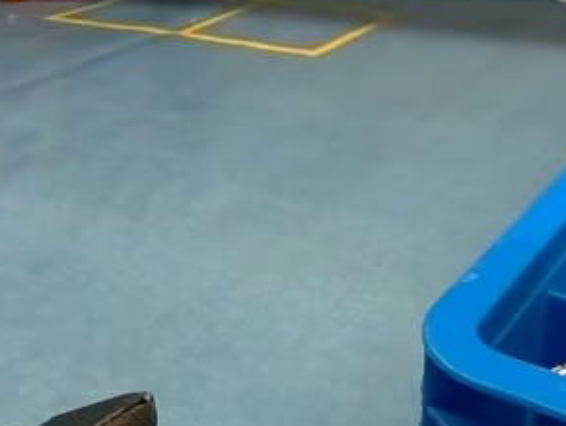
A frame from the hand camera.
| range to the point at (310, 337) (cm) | 27.6 |
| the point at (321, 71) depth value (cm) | 57.0 |
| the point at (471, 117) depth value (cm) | 47.3 |
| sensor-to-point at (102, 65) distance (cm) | 61.1 |
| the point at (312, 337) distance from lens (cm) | 27.6 |
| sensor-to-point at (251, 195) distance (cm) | 38.8 |
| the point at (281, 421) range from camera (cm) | 23.7 |
